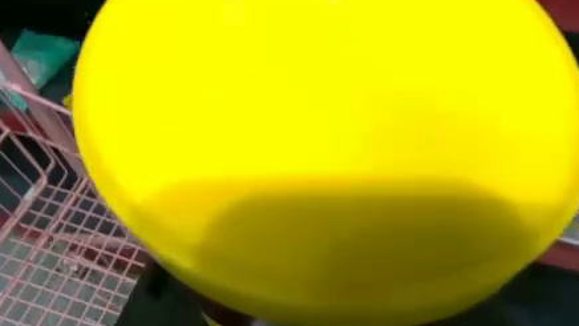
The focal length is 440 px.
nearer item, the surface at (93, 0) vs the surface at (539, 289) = The surface at (93, 0)
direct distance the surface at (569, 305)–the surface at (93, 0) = 133.4 centimeters
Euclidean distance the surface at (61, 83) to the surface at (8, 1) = 29.3 centimeters
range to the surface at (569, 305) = 111.8 centimeters
